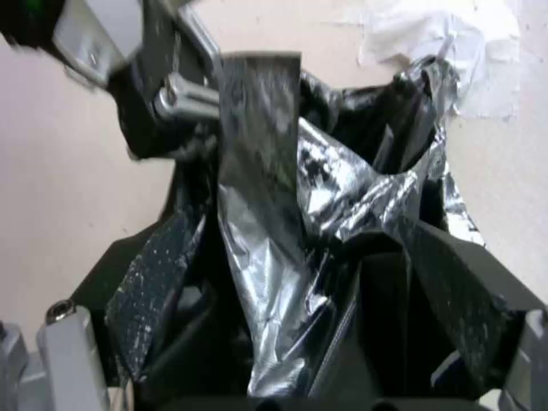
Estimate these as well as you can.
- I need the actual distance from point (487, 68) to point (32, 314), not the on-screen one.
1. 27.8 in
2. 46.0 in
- 1
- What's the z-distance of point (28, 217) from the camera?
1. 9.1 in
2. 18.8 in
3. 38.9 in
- 2
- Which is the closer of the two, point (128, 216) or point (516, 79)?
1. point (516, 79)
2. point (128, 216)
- 1
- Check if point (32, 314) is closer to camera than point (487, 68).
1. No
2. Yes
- 1
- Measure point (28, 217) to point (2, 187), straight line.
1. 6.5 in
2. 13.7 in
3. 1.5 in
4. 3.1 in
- 4
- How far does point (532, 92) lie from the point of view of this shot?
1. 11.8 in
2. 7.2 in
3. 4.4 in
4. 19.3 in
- 2
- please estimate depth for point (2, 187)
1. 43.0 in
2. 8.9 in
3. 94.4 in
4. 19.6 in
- 4
